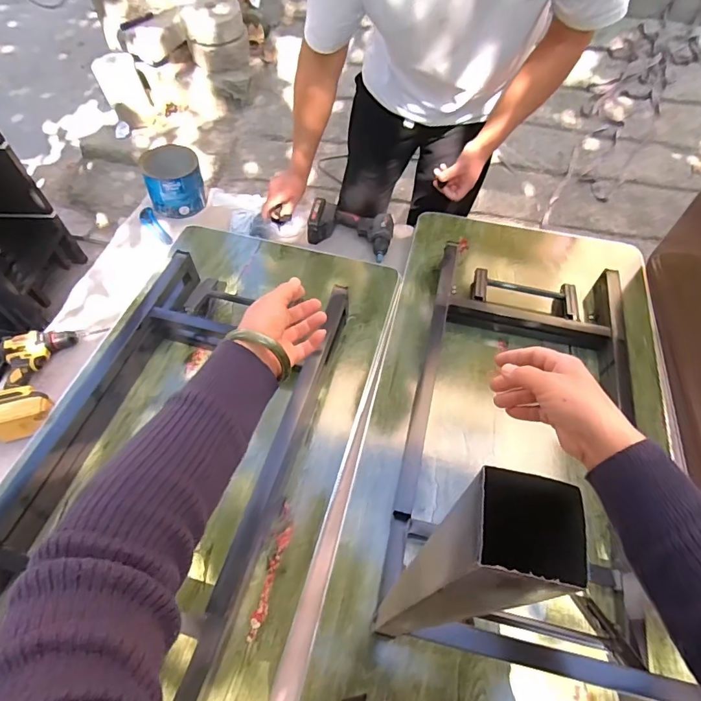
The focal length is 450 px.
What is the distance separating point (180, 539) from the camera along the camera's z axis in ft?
0.980

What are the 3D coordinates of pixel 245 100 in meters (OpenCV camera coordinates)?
(-0.535, -1.268, 2.270)

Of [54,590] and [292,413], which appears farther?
[292,413]

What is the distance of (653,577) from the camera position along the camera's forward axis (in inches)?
13.08

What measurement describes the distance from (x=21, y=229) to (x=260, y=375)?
6.682 feet

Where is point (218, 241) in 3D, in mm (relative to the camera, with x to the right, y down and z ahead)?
(-358, -293, 1208)

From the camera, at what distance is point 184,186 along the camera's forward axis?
1234 mm

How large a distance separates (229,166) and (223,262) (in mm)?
1169

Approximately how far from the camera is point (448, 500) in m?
0.842

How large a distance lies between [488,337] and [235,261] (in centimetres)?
66.0

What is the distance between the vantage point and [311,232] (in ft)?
4.024

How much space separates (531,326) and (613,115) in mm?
1564

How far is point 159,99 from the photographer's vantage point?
2.305 meters

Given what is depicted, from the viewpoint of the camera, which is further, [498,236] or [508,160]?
[508,160]

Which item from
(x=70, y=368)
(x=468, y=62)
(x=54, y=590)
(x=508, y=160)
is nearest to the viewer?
(x=54, y=590)

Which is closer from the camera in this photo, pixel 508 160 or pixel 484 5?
pixel 484 5

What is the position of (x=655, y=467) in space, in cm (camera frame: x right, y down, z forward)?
(23.6, 9.0, 34.6)

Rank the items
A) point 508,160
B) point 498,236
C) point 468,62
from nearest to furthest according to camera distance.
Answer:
point 468,62 → point 498,236 → point 508,160

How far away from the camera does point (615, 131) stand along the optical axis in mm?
1955

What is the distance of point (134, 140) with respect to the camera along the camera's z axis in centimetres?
220.4

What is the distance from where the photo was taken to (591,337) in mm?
1000

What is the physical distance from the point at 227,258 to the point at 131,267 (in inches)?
10.48

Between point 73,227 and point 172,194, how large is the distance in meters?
1.347
